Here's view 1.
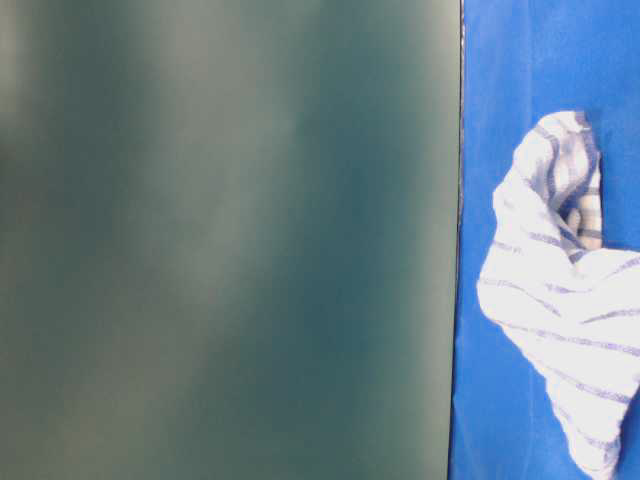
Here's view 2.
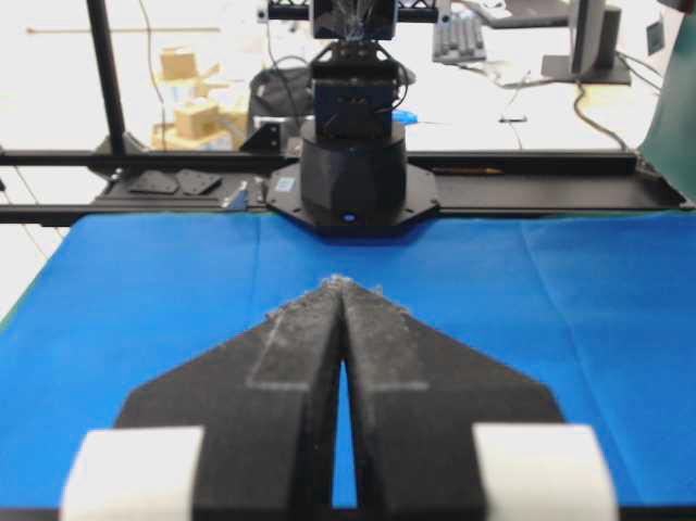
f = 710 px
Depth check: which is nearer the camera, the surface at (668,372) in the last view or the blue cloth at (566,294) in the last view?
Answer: The surface at (668,372) in the last view
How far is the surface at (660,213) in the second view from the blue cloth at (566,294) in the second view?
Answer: 22.2 cm
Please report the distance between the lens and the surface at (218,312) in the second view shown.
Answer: 63.4 cm
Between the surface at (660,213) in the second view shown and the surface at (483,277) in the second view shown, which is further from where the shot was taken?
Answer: The surface at (660,213) in the second view shown
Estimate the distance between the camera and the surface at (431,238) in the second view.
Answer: 75.6 cm
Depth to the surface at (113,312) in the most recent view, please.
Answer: 63.3 cm
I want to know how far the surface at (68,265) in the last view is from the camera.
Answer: 70.3 cm
